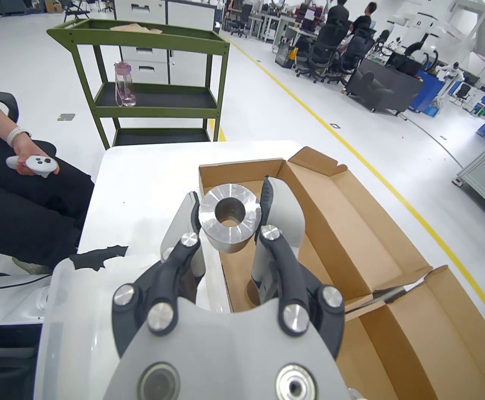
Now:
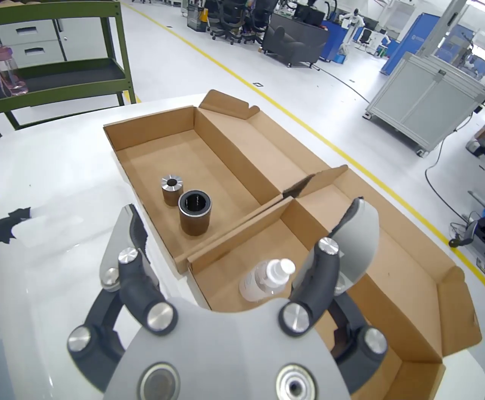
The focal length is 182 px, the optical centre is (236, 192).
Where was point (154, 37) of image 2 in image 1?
[244, 69]
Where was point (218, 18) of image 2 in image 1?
[307, 57]
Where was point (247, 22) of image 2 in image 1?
[334, 63]
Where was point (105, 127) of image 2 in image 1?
[200, 167]
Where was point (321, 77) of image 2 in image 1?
[408, 128]
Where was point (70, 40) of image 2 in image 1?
[177, 65]
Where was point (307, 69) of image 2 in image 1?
[393, 117]
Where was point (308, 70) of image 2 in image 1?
[393, 118]
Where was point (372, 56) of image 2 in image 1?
[468, 113]
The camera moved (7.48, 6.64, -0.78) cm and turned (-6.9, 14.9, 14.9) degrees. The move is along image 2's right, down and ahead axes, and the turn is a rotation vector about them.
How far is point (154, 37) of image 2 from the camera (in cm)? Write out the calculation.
Same point in image 1: (244, 69)
Lens distortion: too large to triangulate
Depth by eye ≈ 265.7 cm
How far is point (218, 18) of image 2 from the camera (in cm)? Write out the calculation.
Same point in image 1: (307, 57)
Lens distortion: too large to triangulate
Depth by eye ≈ 316.3 cm
